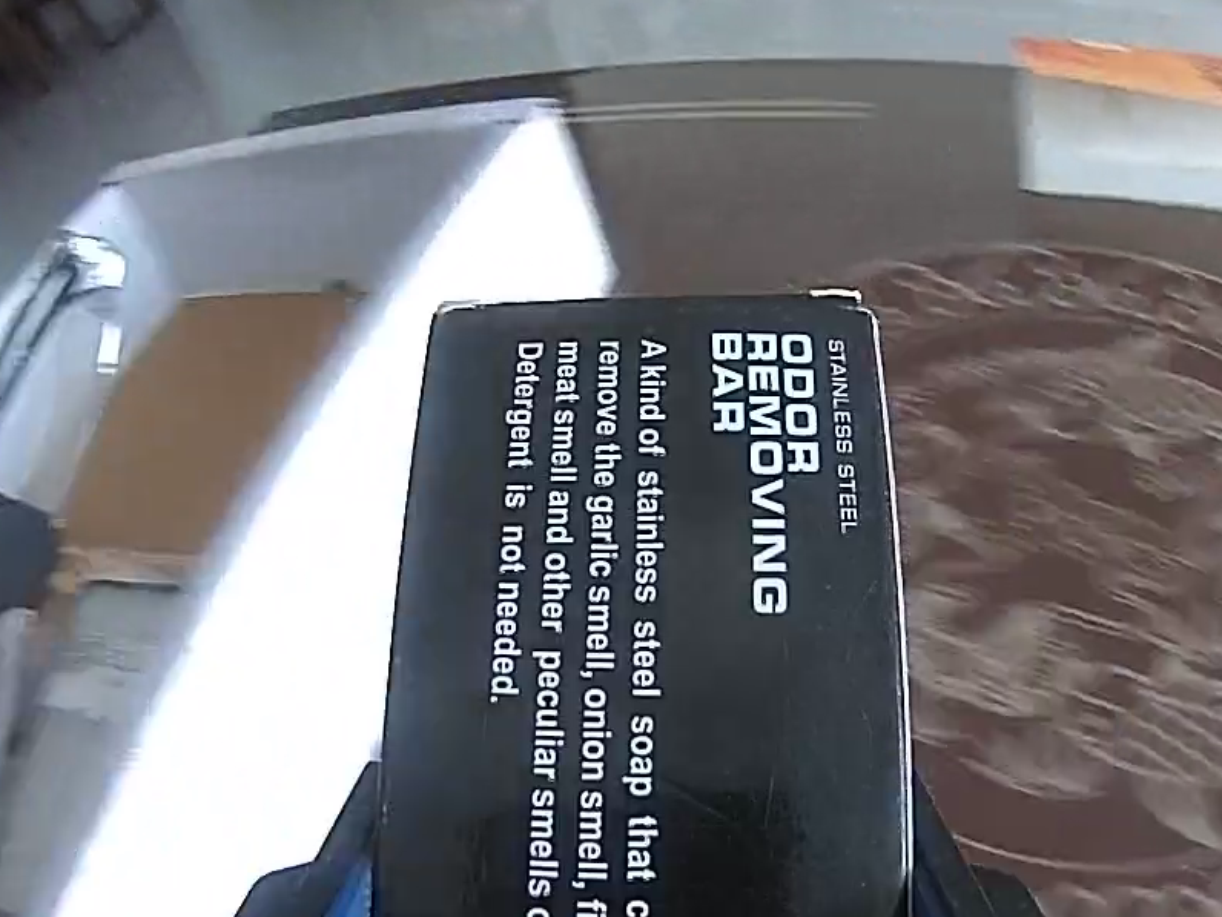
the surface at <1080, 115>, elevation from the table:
2 cm.
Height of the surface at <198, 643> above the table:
9 cm.
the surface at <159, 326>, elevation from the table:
0 cm.
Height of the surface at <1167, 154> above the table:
2 cm.
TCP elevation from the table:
15 cm.
